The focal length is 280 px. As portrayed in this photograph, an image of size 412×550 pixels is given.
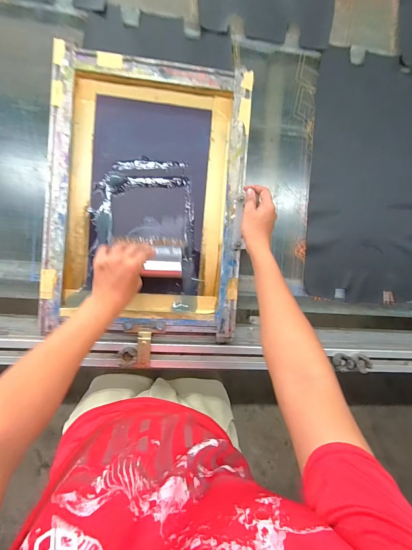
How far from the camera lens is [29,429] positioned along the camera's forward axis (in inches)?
12.11

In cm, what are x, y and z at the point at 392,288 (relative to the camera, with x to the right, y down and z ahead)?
(43.9, 3.3, 66.8)

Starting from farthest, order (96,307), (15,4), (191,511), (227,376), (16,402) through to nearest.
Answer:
(227,376) → (15,4) → (96,307) → (16,402) → (191,511)

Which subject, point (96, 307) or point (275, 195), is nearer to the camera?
point (96, 307)

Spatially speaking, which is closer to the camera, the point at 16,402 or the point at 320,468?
the point at 320,468

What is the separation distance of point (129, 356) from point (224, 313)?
210mm

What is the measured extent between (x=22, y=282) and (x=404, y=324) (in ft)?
4.692

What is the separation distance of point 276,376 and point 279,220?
1.181 ft

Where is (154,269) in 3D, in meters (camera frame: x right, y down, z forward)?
(-0.092, -0.009, 0.512)

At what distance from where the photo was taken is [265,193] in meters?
0.551

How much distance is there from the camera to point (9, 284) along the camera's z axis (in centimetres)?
57.2

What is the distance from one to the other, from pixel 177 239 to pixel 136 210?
0.102m

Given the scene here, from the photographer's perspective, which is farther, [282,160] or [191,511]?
[282,160]

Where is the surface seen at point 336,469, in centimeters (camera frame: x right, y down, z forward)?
(12.1, 18.1, 26.4)

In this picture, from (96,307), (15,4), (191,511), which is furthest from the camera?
(15,4)

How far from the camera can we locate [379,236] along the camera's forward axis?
26.08 inches

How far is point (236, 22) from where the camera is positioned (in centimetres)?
60.6

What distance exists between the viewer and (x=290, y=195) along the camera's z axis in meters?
0.634

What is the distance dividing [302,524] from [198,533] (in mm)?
85

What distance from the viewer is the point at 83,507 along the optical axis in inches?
9.38

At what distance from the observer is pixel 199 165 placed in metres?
0.606

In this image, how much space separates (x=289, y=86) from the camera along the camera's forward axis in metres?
0.631

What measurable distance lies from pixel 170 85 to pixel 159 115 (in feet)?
0.197
